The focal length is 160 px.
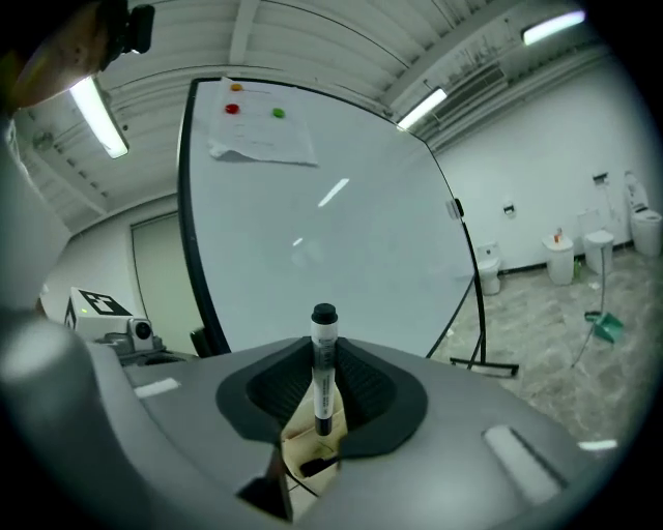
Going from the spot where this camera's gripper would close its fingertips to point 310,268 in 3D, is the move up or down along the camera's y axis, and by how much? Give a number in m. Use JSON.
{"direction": "up", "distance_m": 0.043}

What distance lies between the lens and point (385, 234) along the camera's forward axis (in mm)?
364

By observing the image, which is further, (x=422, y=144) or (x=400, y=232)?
(x=422, y=144)

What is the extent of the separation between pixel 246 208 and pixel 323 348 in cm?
22.1

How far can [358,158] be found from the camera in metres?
0.373

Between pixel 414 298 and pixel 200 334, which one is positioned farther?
pixel 414 298

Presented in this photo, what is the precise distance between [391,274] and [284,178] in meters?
0.301

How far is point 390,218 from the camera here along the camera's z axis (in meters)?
0.386

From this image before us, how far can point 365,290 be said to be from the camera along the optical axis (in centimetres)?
30.2

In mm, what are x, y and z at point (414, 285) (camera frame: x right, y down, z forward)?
(231, 62, 394)

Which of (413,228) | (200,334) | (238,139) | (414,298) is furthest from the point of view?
(413,228)

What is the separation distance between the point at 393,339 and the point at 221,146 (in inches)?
20.34

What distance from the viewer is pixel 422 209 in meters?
0.504

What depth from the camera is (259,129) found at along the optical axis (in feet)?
0.799

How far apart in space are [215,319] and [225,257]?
0.276ft

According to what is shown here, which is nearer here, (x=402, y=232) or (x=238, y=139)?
(x=238, y=139)

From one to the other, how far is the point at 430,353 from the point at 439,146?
3.510 meters

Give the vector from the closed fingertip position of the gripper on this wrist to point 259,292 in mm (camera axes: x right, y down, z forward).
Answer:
(-92, -11, 100)

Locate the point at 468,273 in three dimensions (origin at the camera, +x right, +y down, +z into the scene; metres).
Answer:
(0.761, 0.062, 0.692)

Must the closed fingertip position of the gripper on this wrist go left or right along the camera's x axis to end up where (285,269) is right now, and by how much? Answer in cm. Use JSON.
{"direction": "left", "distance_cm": 6.0}

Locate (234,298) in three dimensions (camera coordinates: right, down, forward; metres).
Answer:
(-0.128, 0.049, 0.189)

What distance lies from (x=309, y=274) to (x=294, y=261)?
0.032 metres

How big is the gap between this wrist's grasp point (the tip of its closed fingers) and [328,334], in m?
0.014

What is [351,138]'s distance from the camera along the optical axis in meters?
0.380

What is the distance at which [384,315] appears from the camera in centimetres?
31.7

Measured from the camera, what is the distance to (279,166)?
254 mm

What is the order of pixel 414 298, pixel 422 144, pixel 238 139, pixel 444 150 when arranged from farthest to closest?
pixel 444 150 → pixel 422 144 → pixel 414 298 → pixel 238 139
